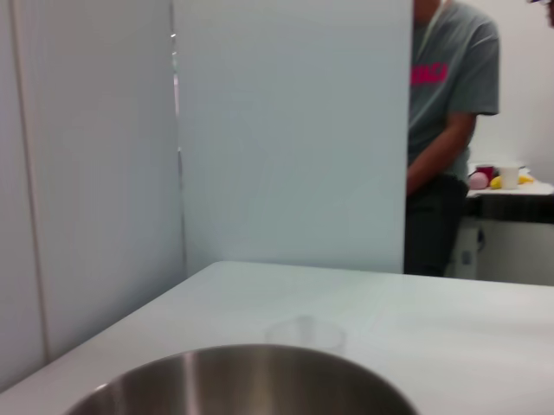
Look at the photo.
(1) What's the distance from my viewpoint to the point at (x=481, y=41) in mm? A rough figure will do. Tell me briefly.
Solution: Roughly 1289 millimetres.
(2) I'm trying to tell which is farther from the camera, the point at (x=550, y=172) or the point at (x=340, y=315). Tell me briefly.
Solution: The point at (x=550, y=172) is the more distant one.
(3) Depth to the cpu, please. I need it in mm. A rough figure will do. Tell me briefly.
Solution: This photo doesn't show any cpu.
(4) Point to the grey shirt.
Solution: (x=450, y=96)
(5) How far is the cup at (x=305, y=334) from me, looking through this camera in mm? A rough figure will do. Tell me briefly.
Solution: About 526 millimetres from the camera.
